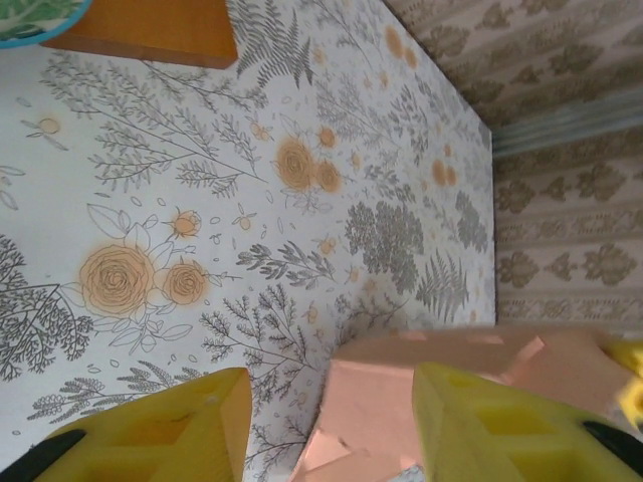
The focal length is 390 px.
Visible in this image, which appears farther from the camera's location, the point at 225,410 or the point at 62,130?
the point at 62,130

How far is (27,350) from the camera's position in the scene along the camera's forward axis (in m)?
0.189

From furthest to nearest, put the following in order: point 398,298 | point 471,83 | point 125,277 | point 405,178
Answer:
point 471,83
point 405,178
point 398,298
point 125,277

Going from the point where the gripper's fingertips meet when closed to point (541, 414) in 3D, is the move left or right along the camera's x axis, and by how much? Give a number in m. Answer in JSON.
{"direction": "right", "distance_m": 0.035}

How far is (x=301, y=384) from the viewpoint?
1.048ft

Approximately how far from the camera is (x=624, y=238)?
60.1 centimetres

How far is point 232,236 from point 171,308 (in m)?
0.067

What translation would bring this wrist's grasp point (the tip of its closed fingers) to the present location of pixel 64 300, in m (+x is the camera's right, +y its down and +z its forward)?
(-0.138, -0.003, 0.108)

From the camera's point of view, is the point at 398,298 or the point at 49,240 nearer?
the point at 49,240

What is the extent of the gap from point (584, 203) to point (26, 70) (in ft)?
2.448

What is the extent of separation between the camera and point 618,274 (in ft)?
1.949

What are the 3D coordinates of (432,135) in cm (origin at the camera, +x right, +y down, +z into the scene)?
(15.1, -15.0, 54.9)

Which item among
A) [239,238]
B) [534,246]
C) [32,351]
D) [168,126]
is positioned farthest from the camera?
[534,246]

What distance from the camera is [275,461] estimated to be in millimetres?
291

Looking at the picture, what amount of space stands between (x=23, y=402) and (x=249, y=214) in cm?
17.2

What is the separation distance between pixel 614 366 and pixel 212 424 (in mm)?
226

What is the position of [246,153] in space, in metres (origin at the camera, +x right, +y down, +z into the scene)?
(-0.060, -0.068, 0.302)

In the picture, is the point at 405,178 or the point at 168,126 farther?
the point at 405,178

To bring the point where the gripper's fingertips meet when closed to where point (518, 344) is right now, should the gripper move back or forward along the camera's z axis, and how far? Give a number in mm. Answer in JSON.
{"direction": "forward", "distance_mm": 103}

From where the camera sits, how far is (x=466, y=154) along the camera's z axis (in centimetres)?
64.0

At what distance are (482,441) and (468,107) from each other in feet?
2.293

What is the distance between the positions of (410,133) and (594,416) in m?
0.472

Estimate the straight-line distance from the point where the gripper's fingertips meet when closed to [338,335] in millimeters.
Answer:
270

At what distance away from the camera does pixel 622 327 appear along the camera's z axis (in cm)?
57.4

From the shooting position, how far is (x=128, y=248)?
0.751 feet

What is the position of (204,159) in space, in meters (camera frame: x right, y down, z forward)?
(-0.084, -0.058, 0.273)

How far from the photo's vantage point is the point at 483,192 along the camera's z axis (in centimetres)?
67.8
